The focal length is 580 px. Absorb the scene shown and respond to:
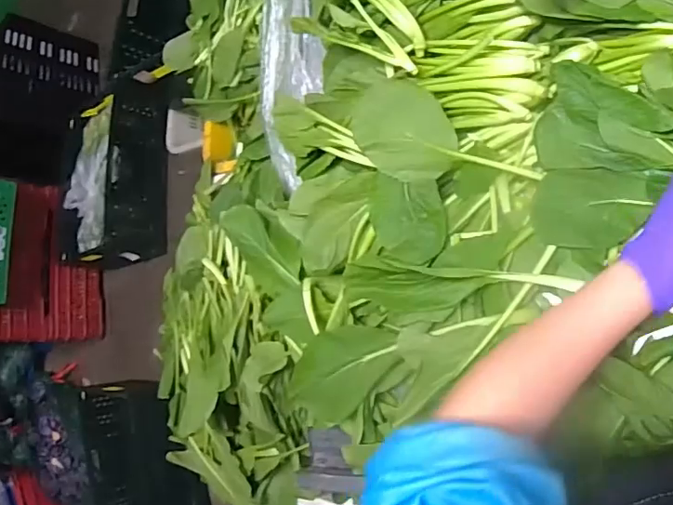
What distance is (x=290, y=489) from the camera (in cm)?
93.9

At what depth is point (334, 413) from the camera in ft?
2.091

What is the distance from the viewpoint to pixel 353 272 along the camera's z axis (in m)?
0.606

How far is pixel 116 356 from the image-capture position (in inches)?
96.25

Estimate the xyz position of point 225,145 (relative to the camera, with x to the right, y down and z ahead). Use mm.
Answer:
(-232, -208, 1126)

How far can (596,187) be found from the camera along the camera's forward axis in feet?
1.605

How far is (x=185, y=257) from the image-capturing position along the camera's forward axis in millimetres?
1016

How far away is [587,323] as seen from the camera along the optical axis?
36.3 cm

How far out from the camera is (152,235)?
194.5 centimetres

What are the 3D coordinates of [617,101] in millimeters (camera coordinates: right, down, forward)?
(252, -145, 473)

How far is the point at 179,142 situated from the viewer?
1640mm
